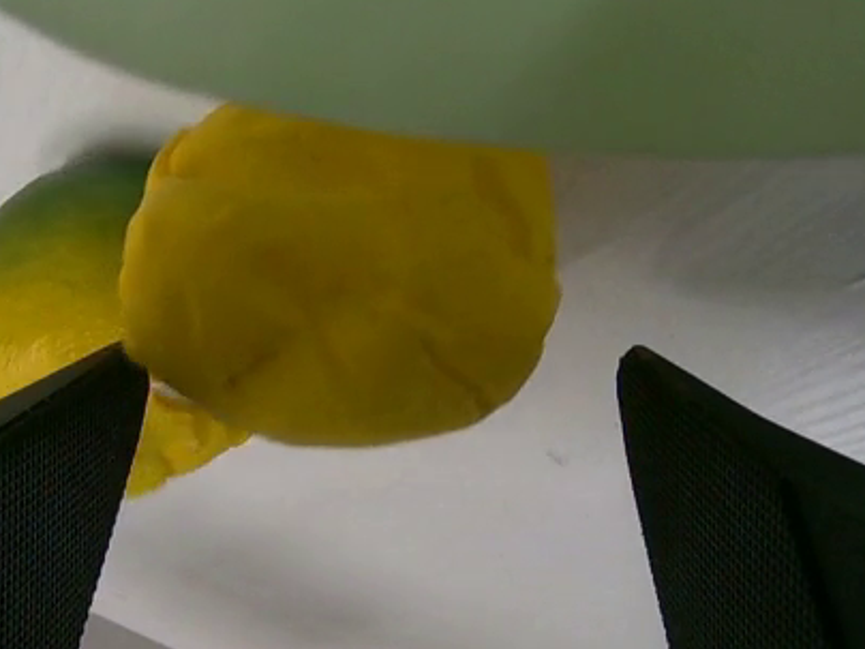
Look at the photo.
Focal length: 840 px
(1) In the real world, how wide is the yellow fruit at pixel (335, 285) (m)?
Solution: 0.063
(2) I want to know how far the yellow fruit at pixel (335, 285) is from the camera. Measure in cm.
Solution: 11.8
